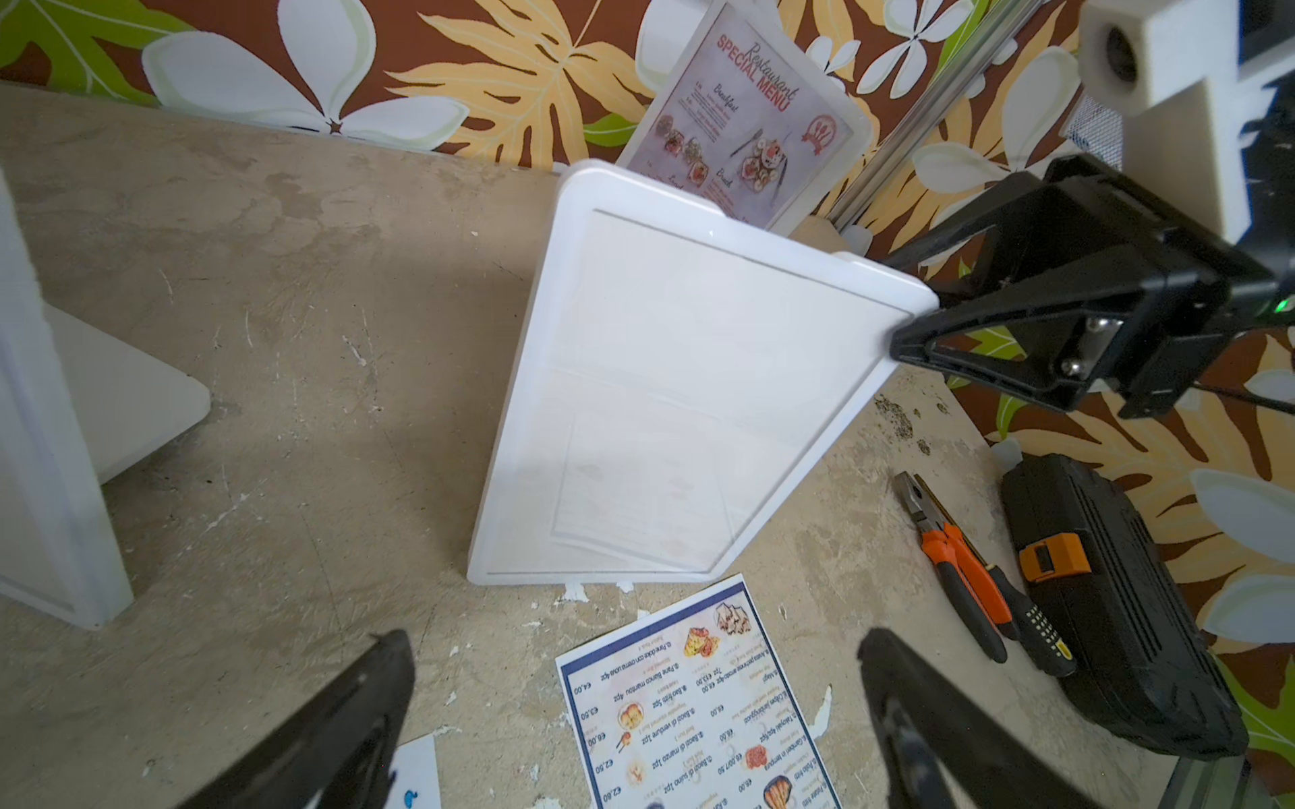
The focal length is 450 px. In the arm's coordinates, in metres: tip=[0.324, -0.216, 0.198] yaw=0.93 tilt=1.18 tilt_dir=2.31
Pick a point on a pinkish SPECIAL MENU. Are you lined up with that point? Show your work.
Pinkish SPECIAL MENU: at (742, 118)
Where the gripper would land, going straight down: (495, 729)
Error right in the picture ≈ 0.088 m
Error up in the picture ≈ 0.355 m
Picture right, in the arm's axes = (cos(yaw), sin(yaw)) = (cos(0.93), sin(0.93)) = (0.598, 0.802)
Picture up, in the arm's axes = (-sin(yaw), cos(yaw)) = (-0.802, 0.598)
Move = error right × picture right + error up × picture up = 0.088 × (0.598, 0.802) + 0.355 × (-0.802, 0.598) = (-0.232, 0.283) m
Target = tip + move = (0.324, -0.216) + (-0.232, 0.283) = (0.092, 0.067) m
Length of the move = √((-0.232)² + 0.283²) = 0.366 m
Lined up (within 0.02 m)? 0.366 ≥ 0.02, so no
